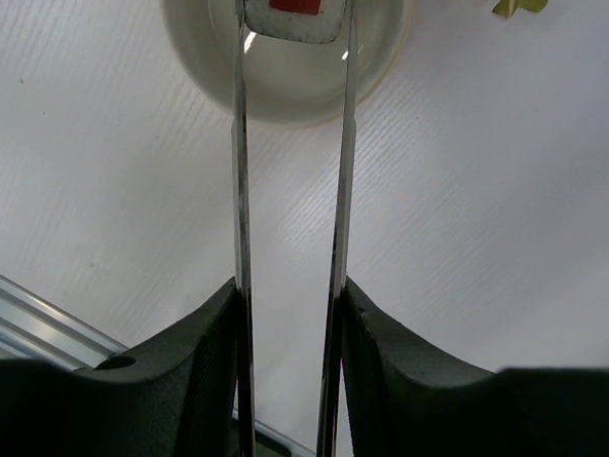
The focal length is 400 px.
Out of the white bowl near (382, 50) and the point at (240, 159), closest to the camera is the white bowl near (382, 50).
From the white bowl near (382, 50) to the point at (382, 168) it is 8.8cm.
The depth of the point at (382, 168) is 25.7cm.
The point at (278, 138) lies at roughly 25.2cm from the camera.
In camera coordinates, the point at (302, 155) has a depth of 25.6cm.
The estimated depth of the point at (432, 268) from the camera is 28.8cm.
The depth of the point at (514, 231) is 27.2cm.
